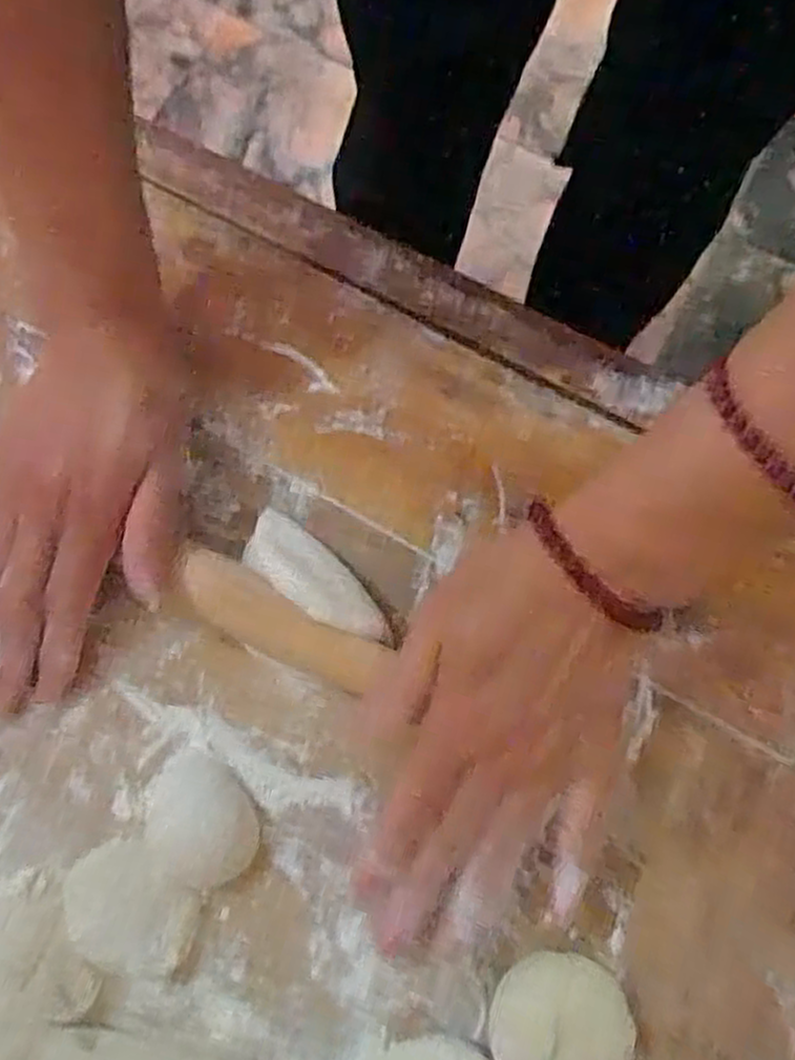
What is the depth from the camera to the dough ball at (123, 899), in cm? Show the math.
Edge pixels: (131, 838), (131, 976)
Real size across the line of sight: about 5.8 cm
Apparent size = 976 - 838 = 138 px
Focal length: about 810 px
Distance = focal length * real size / apparent size = 810 * 5.8 / 138 = 34.0 cm
